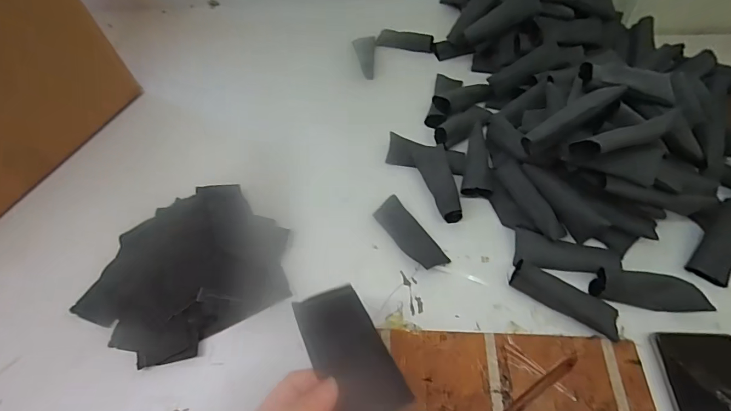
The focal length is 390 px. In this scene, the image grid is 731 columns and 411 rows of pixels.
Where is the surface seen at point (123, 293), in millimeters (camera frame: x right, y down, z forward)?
(-268, 98, 429)

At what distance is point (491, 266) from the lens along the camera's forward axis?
1.417ft

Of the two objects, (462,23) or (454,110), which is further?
(462,23)

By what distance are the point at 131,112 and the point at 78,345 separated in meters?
0.376

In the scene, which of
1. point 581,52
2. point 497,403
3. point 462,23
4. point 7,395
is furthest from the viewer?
point 462,23

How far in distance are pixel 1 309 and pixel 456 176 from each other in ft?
1.808

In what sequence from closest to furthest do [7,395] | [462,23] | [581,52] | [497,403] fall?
[497,403], [7,395], [581,52], [462,23]

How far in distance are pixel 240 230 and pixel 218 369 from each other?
0.152 metres

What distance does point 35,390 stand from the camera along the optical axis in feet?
1.269

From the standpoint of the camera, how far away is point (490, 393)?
35.1cm

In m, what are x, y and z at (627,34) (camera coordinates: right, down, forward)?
(0.396, -0.258, 0.584)

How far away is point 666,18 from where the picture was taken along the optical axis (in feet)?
2.381

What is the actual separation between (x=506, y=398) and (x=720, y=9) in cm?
75.9

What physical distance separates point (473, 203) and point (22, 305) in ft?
1.760

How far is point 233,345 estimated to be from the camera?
0.398 m

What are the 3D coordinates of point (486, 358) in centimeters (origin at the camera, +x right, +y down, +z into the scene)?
(11.5, 14.5, 36.7)

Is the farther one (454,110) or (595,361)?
(454,110)

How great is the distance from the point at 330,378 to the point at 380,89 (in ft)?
1.669

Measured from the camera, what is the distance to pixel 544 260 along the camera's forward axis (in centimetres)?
42.0

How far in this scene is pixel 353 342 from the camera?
0.932 ft

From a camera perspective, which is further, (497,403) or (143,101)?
(143,101)

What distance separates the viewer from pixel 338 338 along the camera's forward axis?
28.7 cm

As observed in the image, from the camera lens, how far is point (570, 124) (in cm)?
40.2
